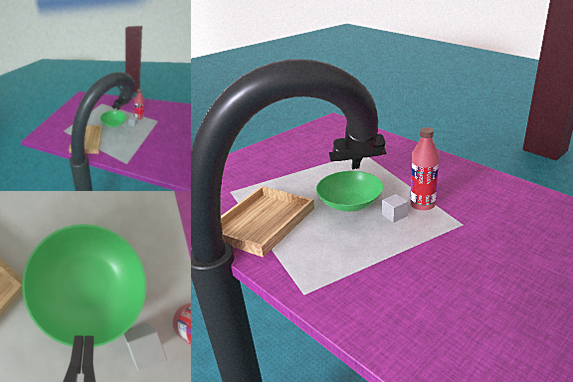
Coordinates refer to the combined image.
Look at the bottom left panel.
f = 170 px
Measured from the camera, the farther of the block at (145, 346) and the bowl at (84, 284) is the bowl.
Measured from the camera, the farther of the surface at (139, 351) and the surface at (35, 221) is the surface at (35, 221).
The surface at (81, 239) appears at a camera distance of twenty-three centimetres.
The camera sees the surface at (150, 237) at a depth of twenty-six centimetres.
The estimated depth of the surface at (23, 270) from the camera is twenty-six centimetres.
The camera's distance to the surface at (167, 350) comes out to twenty-seven centimetres.
